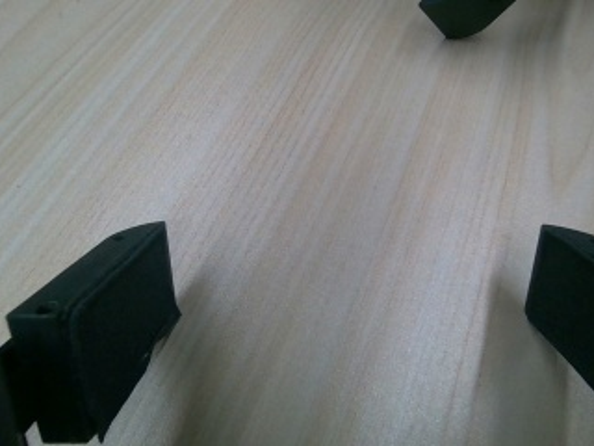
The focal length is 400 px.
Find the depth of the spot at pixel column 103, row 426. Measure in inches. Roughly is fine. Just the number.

3

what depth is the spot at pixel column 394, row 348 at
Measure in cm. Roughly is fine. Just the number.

9

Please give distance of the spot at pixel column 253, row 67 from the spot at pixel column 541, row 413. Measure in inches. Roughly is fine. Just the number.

5

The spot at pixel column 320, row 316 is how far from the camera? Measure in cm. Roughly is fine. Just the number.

10

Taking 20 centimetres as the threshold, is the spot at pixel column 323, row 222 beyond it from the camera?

no

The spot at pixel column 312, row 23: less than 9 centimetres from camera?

no

